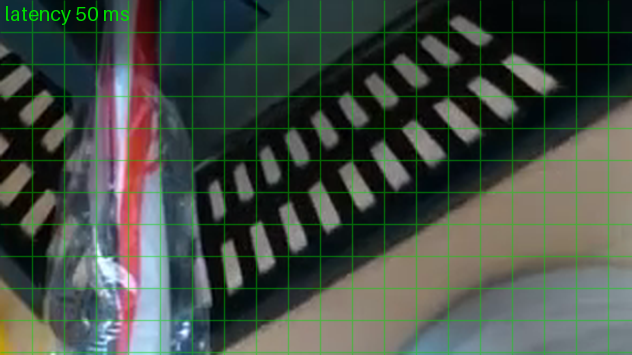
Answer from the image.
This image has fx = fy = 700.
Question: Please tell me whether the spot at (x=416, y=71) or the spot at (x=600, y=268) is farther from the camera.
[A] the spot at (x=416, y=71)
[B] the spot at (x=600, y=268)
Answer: B

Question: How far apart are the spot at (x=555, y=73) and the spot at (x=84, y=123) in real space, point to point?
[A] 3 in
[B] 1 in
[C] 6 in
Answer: A

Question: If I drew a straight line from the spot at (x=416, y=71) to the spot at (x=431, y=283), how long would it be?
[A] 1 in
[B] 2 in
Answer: B

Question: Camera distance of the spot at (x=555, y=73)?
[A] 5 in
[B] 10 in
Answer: A

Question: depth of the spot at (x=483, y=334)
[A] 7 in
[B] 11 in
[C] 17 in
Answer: A

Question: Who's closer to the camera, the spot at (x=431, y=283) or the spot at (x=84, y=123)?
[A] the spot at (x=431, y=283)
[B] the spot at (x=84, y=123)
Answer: B

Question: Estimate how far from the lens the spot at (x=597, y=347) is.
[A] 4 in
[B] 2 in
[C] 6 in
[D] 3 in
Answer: C

